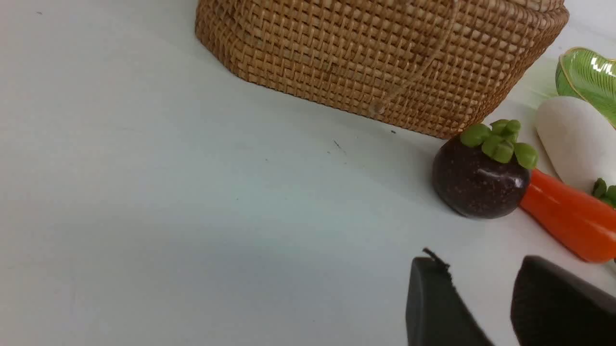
**Question:** Report the depth value at pixel (352, 319). [inches]
**Answer:** 8.9 inches

**Question:** Is pixel (182, 110) further away from the camera than pixel (54, 247)? Write 1 for yes and 0 for no.
**Answer:** 1

**Question:** Estimate depth: pixel (150, 210). [inches]
**Answer:** 8.7 inches

